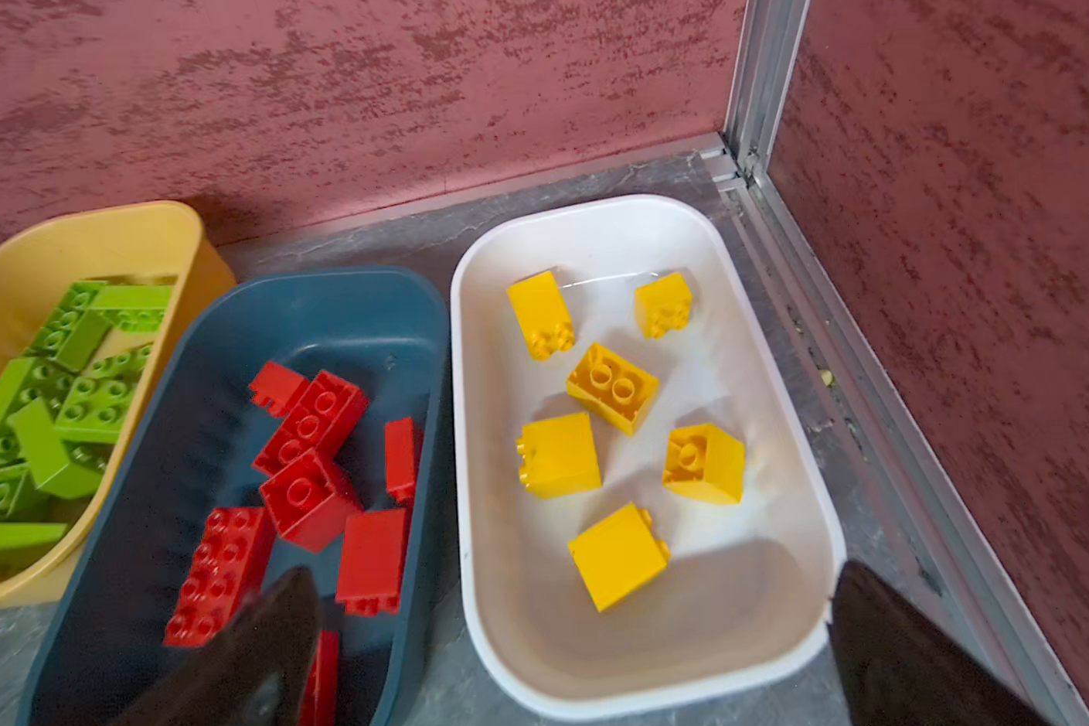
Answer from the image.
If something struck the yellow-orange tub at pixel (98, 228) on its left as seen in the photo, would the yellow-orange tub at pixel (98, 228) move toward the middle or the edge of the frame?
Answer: The middle
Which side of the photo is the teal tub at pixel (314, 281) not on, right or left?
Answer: Right
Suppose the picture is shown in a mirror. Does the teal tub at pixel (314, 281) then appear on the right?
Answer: Yes
